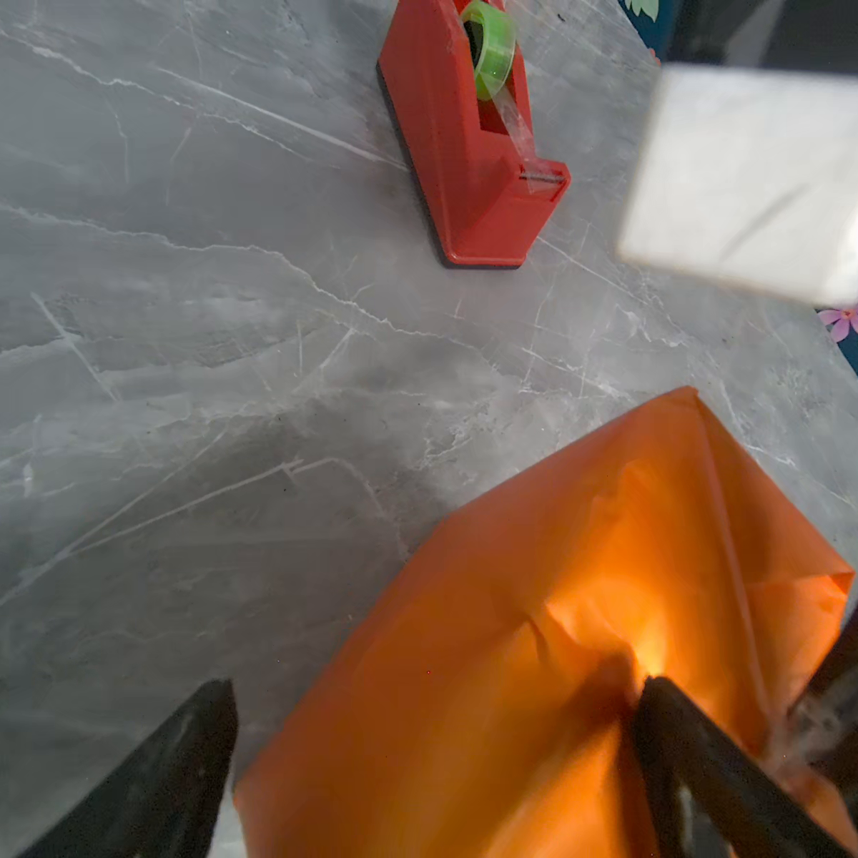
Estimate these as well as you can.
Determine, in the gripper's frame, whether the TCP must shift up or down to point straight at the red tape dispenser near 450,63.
Move up.

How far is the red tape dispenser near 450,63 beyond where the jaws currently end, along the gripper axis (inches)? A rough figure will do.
About 9 inches along the axis.

